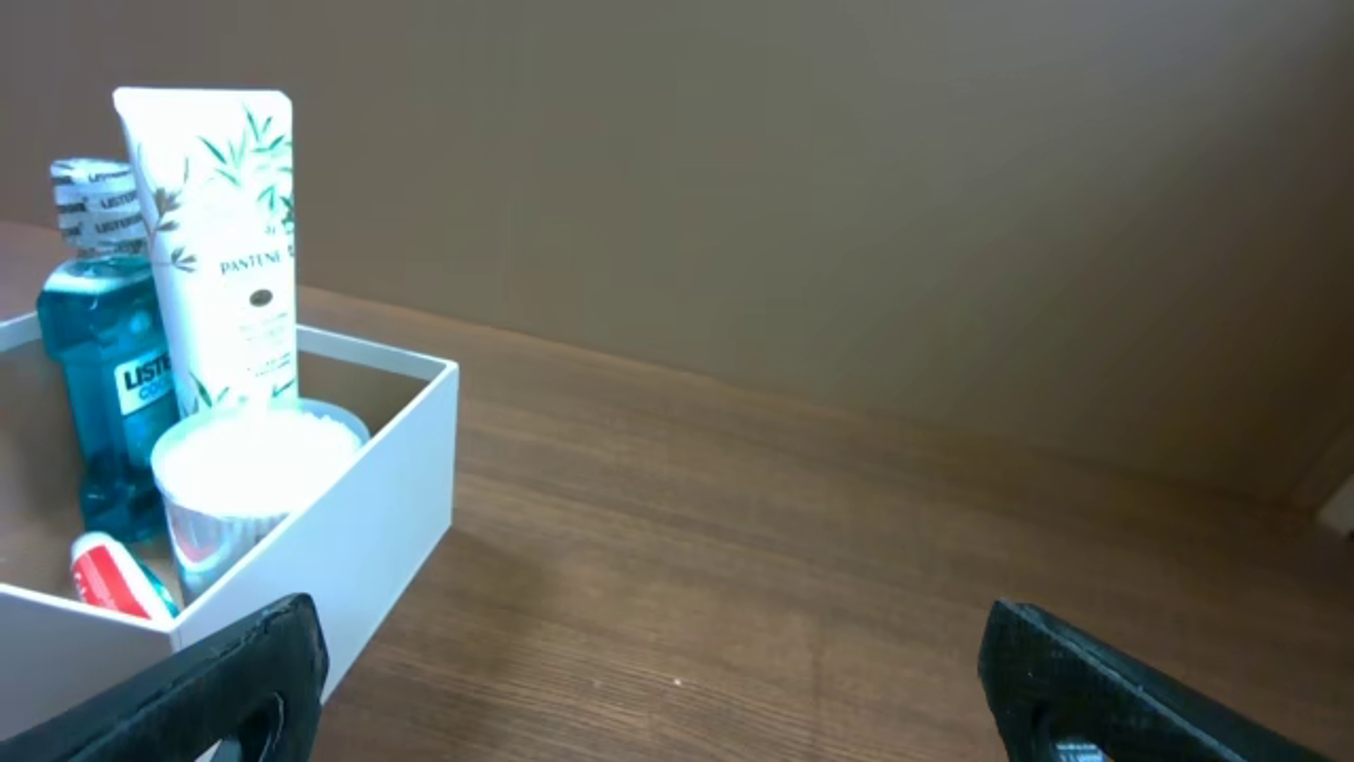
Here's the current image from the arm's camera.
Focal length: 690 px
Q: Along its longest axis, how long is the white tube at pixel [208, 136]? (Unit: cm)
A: ~13.2 centimeters
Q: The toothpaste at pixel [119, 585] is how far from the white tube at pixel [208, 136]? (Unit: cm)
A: ~18.4 centimeters
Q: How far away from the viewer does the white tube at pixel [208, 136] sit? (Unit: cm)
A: ~26.9 centimeters
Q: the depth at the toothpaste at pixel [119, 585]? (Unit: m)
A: ~0.275 meters
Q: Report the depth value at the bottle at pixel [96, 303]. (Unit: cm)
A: ~27.3 centimeters
